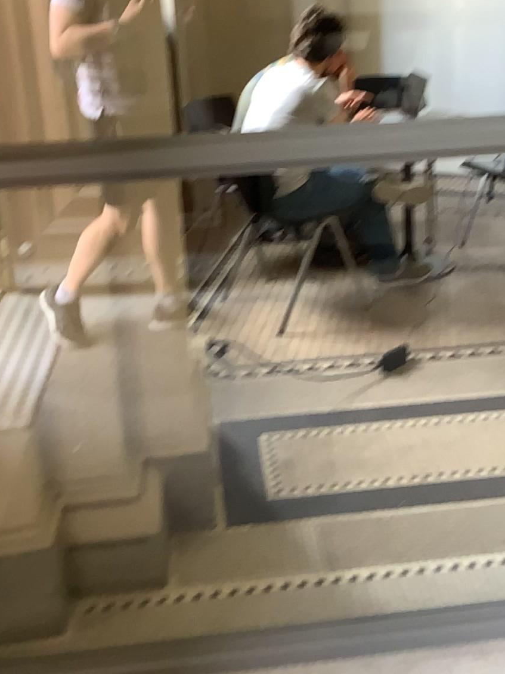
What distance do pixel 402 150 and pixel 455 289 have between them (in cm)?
259

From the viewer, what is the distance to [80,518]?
2.42 metres

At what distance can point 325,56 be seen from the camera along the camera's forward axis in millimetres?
3825

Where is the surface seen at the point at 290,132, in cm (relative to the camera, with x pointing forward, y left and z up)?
(176, -7, 38)

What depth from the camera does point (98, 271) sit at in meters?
2.34

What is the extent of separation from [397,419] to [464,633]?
1.10 m

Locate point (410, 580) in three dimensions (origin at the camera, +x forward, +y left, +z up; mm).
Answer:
(2412, -393, -599)

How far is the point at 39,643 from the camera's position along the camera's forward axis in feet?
7.55

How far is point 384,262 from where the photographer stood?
426 cm

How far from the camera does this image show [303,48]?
383 cm

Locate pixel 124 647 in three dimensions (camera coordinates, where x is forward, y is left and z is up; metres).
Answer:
(2.23, 0.28, -0.69)

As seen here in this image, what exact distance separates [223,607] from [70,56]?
1.34 metres

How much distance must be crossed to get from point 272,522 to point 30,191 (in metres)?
1.16

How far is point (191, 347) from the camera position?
9.93 ft

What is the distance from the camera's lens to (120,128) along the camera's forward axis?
7.27 ft

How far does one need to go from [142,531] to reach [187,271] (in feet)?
7.24

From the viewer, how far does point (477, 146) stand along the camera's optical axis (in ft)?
5.73

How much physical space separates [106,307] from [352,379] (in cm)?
135
